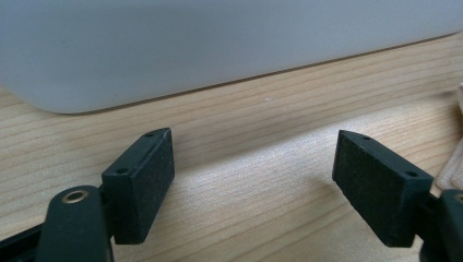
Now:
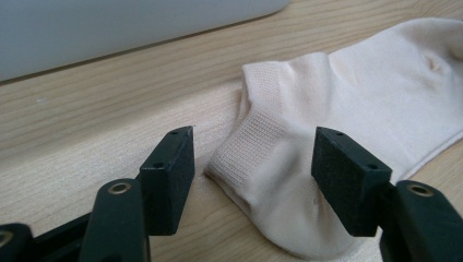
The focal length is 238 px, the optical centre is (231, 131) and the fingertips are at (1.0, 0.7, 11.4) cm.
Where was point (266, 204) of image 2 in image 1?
out of view
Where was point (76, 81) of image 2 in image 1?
[293, 85]
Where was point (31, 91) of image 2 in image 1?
[259, 90]
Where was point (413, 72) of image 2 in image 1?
out of view
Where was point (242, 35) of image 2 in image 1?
[430, 52]
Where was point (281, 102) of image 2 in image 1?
out of view
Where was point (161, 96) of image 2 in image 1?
[371, 106]
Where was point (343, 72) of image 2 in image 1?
out of view
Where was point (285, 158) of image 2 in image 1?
out of view
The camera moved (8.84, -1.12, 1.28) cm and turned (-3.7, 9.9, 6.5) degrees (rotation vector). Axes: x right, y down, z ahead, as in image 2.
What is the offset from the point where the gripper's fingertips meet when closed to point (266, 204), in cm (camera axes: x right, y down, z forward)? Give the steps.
Match in image 1: out of view, so can't triangulate
Estimated depth ≈ 9.1 cm
Right of the camera = (x − centre x) × depth / focal length = (266 − 231) × 9.1 / 238 = 1.3 cm
Down from the camera = (y − centre y) × depth / focal length = (204 − 131) × 9.1 / 238 = 2.8 cm
From the fingertips = (right, down, depth) − fingertips = (1.3, 2.8, 9.1) − (1.0, 0.7, 11.4) = (0.3, 2.1, -2.3) cm
Between the fingers? maybe
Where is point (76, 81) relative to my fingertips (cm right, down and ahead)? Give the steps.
Match in image 1: (293, 85)
Lens distortion: small
Without the rotation = (293, 85) rotated by (3.7, -9.9, -6.5) degrees = (245, 66)
Shift in x = 245 − 76 = 169 px
Pixels from centre = 245 − 231 = 14 px
Depth = (focal length × move right − pixels from centre × move ahead) / shift = (238 × 8.84 − 14 × 1.28) / 169 = (2103.92 − 17.92) / 169 = 2086 / 169 = 12.3 cm
Right of the camera = (x − centre x) × depth / focal length = (76 − 231) × 12.3 / 238 = -8.0 cm
Down from the camera = (y − centre y) × depth / focal length = (81 − 131) × 12.3 / 238 = -2.6 cm
From the fingertips = (right, down, depth) − fingertips = (-8.0, -2.6, 12.3) − (1.0, 0.7, 11.4) = (-9.0, -3.3, 0.9) cm
Between the fingers? no
